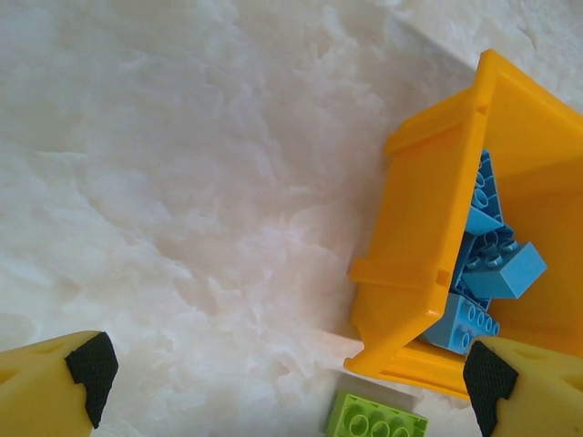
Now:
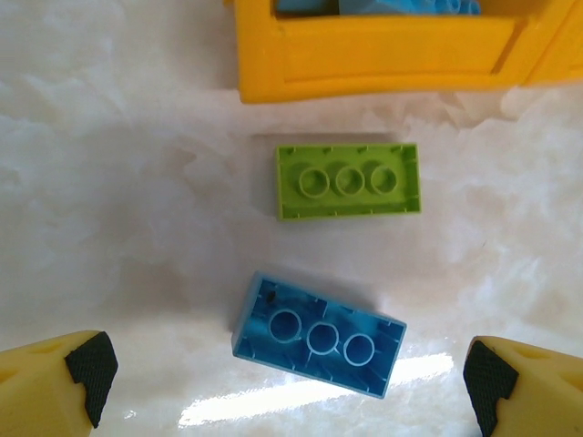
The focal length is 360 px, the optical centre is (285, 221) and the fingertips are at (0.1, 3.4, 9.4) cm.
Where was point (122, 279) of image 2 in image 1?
out of view
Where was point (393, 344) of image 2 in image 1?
out of view
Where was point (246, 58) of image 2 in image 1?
[367, 358]
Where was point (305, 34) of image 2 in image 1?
[406, 360]
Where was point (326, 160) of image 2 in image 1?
[371, 409]
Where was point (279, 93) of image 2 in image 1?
[372, 375]
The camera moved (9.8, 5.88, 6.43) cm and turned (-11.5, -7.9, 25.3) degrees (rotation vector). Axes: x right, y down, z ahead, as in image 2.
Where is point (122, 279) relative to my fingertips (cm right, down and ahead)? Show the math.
In image 1: out of view, so can't triangulate
Depth by eye ≈ 14.7 cm
Right of the camera = (x − centre x) × depth / focal length = (122 − 285) × 14.7 / 360 = -6.7 cm
Down from the camera = (y − centre y) × depth / focal length = (279 − 221) × 14.7 / 360 = 2.4 cm
From the fingertips = (right, down, depth) − fingertips = (-6.7, 2.4, 14.7) − (0.1, 3.4, 9.4) = (-6.8, -1.0, 5.3) cm
Would closing now pinch that exact spot? no
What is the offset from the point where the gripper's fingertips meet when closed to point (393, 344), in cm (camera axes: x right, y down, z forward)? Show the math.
In image 1: out of view, so can't triangulate
Depth by eye ≈ 14.6 cm
Right of the camera = (x − centre x) × depth / focal length = (393 − 285) × 14.6 / 360 = 4.4 cm
Down from the camera = (y − centre y) × depth / focal length = (344 − 221) × 14.6 / 360 = 5.0 cm
From the fingertips = (right, down, depth) − fingertips = (4.4, 5.0, 14.6) − (0.1, 3.4, 9.4) = (4.3, 1.6, 5.2) cm
Would closing now pinch that exact spot? no
